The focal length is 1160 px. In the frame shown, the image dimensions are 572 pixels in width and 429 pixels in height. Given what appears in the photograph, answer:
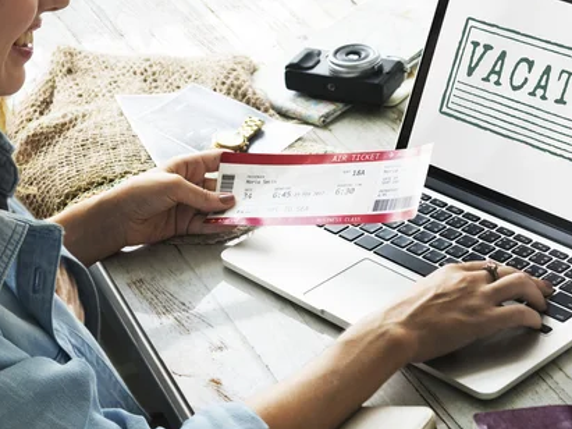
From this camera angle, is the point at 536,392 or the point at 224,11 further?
the point at 224,11

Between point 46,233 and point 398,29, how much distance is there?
776 mm

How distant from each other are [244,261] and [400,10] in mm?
611

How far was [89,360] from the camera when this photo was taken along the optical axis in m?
1.10

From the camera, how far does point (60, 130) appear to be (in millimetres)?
1530

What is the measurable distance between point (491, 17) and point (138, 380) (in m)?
0.64

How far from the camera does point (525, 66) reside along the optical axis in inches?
51.1

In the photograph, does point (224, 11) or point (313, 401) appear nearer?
point (313, 401)

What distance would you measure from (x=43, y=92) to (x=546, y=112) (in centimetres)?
71

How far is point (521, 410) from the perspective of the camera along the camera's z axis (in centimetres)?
102

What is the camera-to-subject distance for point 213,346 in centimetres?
117

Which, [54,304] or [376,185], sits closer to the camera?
[54,304]

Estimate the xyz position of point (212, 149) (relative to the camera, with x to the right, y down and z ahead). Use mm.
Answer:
(-90, -79, 1431)

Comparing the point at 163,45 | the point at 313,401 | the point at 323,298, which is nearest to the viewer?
the point at 313,401

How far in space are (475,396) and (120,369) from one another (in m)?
0.60

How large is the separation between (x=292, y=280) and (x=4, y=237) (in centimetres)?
35

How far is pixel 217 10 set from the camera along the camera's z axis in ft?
6.23

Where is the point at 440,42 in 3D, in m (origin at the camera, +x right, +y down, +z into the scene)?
(0.18, -0.20, 1.37)

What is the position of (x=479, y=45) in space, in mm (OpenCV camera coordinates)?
(223, -195, 1337)

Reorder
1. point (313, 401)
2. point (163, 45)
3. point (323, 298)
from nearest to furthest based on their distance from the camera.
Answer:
point (313, 401)
point (323, 298)
point (163, 45)

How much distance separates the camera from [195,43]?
5.91 feet

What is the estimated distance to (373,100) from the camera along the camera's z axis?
1550mm

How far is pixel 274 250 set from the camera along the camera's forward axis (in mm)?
1298
